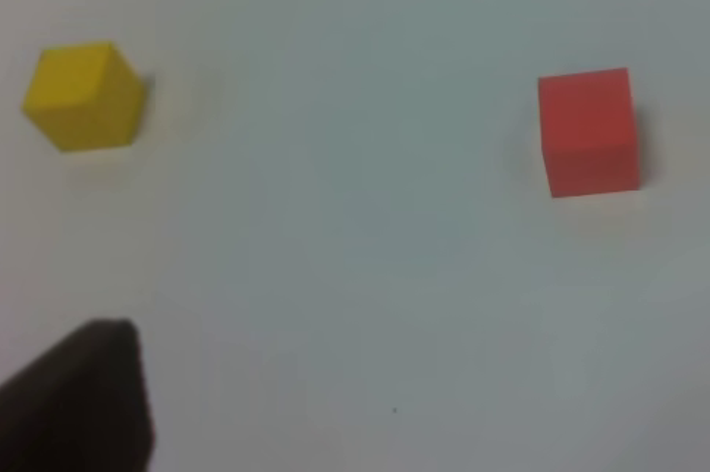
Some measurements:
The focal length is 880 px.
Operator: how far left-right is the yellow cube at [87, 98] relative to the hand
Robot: Estimate: 15.7 cm left.
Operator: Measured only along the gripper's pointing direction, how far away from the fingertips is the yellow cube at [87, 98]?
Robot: Estimated 27.1 cm.
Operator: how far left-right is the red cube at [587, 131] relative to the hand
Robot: Best guess: 5.5 cm right.
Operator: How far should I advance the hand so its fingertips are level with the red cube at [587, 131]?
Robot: Still 21.3 cm.
